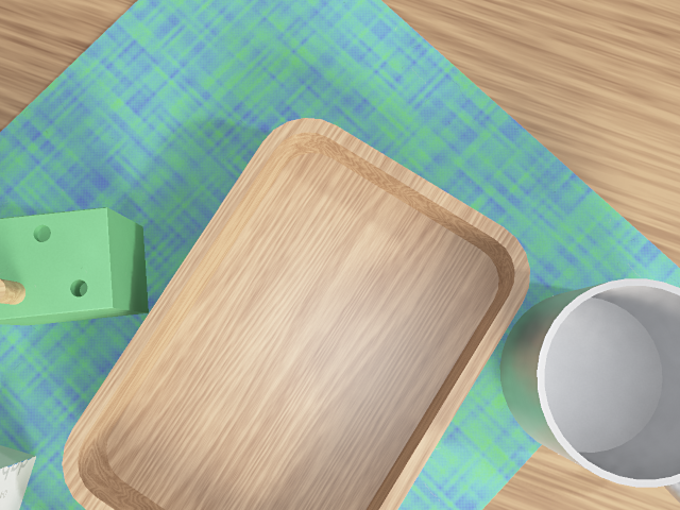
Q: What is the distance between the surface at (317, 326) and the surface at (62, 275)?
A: 5 inches
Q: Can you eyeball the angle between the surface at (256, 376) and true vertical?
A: 90°
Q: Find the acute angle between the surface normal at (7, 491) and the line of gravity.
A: 90°
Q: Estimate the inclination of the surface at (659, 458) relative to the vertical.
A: 0°
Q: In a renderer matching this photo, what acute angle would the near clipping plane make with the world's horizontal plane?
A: 7°
